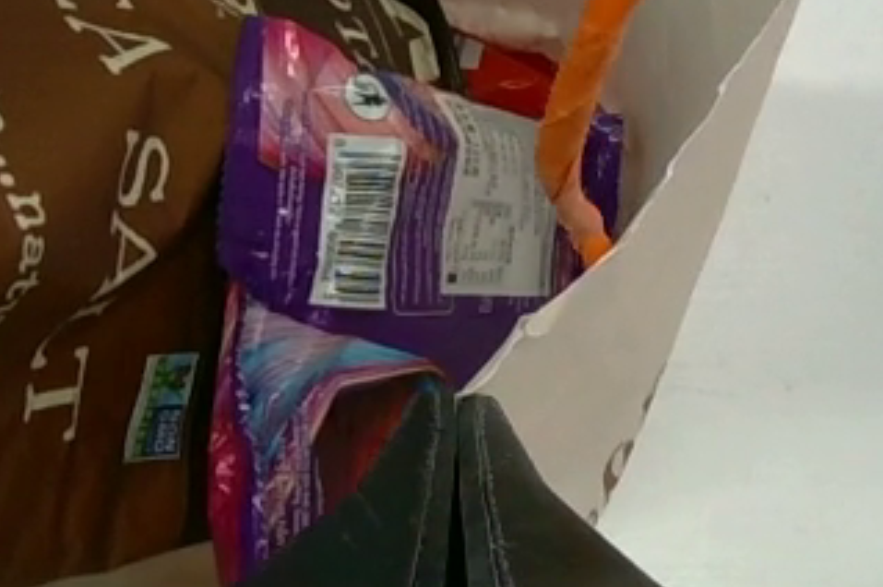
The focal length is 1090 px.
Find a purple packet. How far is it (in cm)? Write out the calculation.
Position in the image: (386, 217)
Endpoints: (335, 333), (435, 89)
Apparent size = sqrt((435 - 335)^2 + (333 - 89)^2) = 264 px
Physical size ≈ 5.7 cm
Distance = focal length * physical size / apparent size = 1090 * 5.7 / 264 = 23.5 cm
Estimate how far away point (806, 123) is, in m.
0.413
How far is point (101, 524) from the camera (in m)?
0.192
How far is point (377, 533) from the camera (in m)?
0.097
